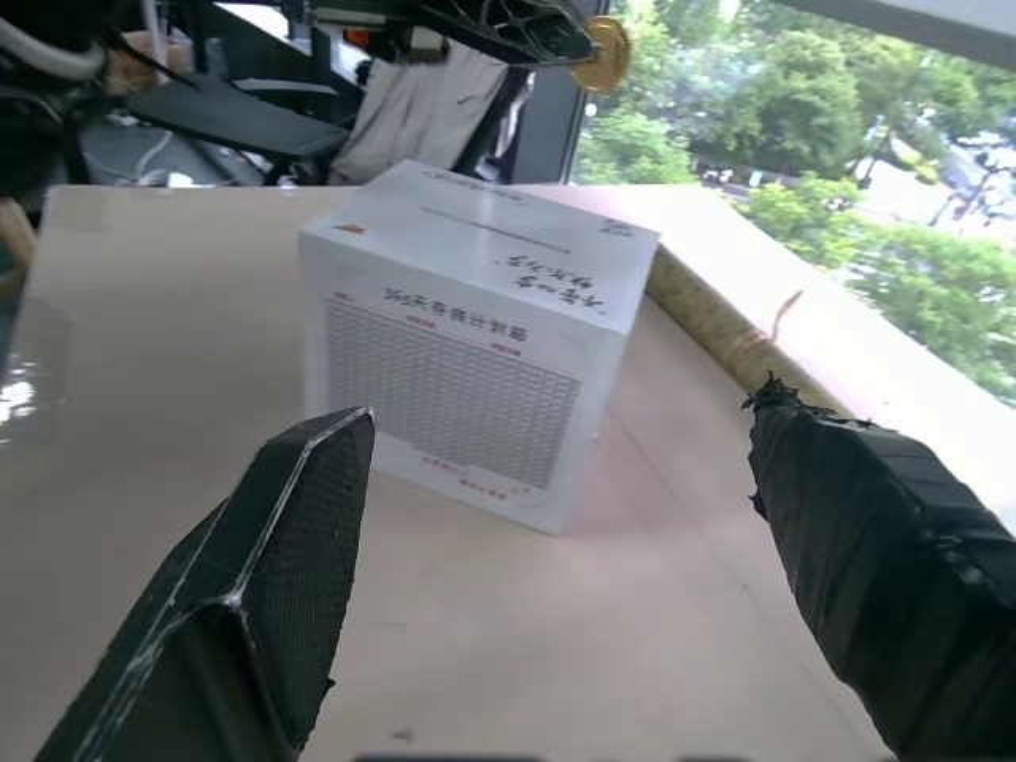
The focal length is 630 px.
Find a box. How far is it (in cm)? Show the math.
Pixel: (470, 302)
Opposite edges: (306, 287), (610, 385)
Size in the image = √((610 - 306)² + (385 - 287)²) = 319 px
Real size ≈ 15.8 cm
Distance from the camera = focal length · real size / size in the image = 630 · 15.8 / 319 = 31.2 cm
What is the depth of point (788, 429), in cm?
9.0
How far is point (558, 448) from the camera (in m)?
0.328
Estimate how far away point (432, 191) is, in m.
0.349
